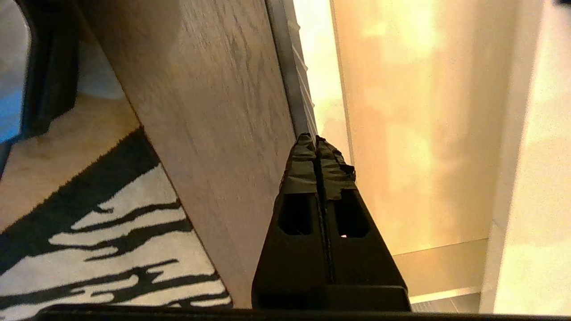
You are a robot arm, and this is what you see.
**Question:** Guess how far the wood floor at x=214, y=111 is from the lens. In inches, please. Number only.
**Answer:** 23.6

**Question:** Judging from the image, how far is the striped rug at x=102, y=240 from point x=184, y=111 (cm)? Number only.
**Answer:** 42.3

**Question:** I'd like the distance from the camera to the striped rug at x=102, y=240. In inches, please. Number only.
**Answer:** 28.6

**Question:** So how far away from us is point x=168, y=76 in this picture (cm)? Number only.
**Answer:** 56.1

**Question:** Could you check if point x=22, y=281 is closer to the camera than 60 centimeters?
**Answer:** nope

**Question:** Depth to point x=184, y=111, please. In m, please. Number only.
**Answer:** 0.596

